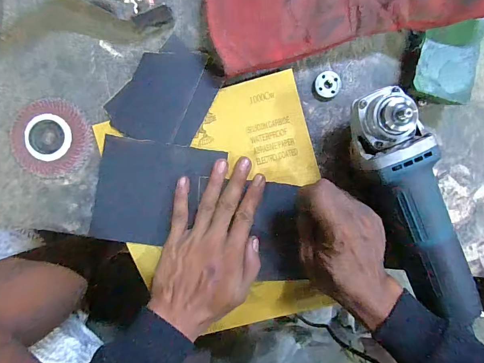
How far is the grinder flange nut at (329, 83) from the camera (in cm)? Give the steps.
Opposite edges: (327, 70), (327, 100)
Actual size ≈ 3.4 cm
Apparent size = 100 − 70 = 30 px
Focal length ≈ 310 px
Depth = focal length × actual size / apparent size = 310 × 3.4 / 30 = 35.1 cm
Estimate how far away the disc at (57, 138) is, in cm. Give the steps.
Opposite edges: (9, 138), (94, 138)
Actual size ≈ 9.2 cm
Apparent size = 94 − 9 = 85 px
Depth = focal length × actual size / apparent size = 310 × 9.2 / 85 = 33.6 cm
